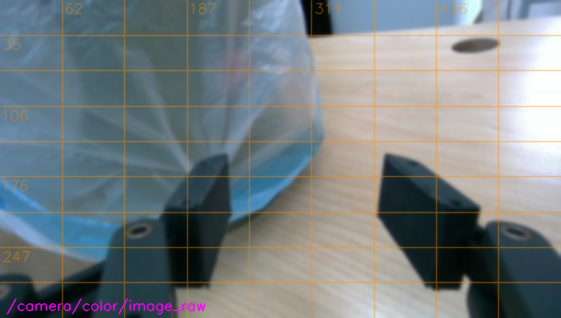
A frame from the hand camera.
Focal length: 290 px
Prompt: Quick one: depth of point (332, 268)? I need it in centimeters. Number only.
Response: 17.3

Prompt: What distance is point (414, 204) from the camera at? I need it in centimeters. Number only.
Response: 8.3

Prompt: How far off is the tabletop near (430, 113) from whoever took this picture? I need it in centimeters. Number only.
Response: 27.0

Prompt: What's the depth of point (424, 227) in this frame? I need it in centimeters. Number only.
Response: 7.8

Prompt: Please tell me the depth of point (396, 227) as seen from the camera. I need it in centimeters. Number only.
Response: 9.4

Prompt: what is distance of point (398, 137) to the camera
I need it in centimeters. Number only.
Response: 25.5

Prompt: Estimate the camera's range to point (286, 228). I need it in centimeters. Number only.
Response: 20.7

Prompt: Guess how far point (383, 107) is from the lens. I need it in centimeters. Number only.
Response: 30.0

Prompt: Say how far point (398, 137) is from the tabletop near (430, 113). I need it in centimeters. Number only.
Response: 4.6

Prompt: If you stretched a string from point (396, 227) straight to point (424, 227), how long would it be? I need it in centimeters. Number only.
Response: 1.6

